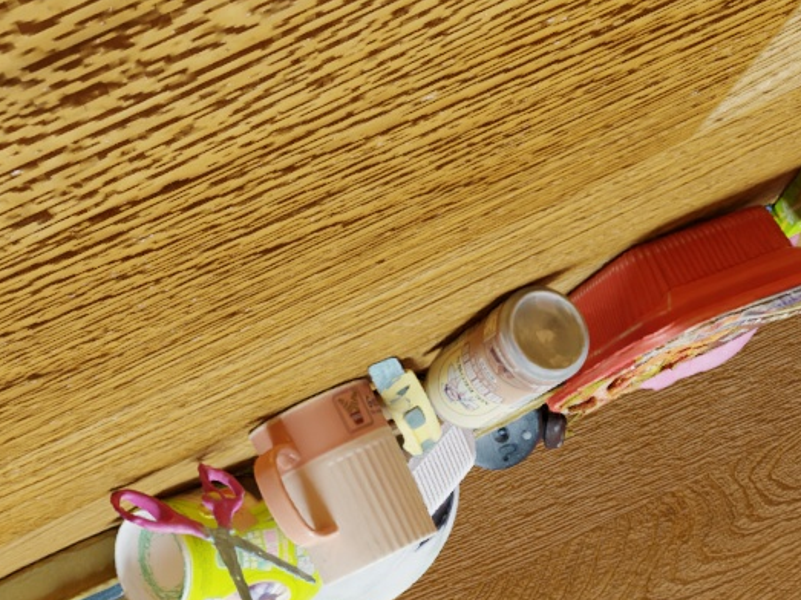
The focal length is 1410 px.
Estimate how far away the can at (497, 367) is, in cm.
85.2
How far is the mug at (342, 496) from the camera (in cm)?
85.5
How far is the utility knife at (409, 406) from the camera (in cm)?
91.4
